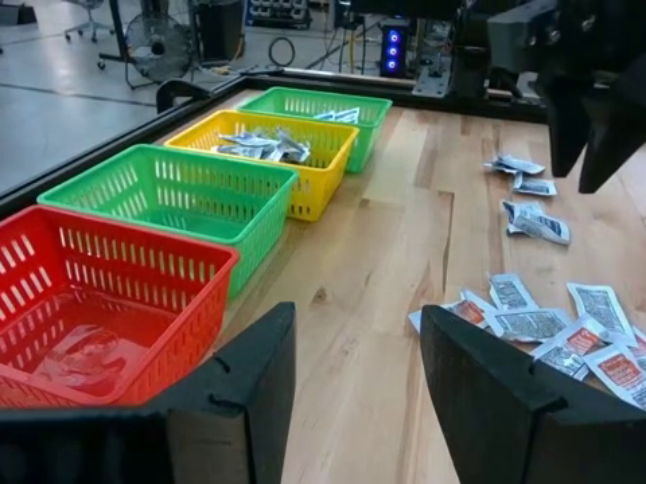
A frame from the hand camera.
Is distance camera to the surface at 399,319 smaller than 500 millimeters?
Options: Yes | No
Yes
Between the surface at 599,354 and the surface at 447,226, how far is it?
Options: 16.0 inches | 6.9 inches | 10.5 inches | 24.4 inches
6.9 inches
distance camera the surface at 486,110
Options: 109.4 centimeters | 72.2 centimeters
72.2 centimeters
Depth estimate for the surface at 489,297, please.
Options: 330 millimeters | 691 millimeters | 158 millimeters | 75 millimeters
330 millimeters
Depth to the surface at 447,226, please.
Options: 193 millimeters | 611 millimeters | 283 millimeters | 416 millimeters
416 millimeters
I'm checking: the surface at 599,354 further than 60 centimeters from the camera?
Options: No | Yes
No
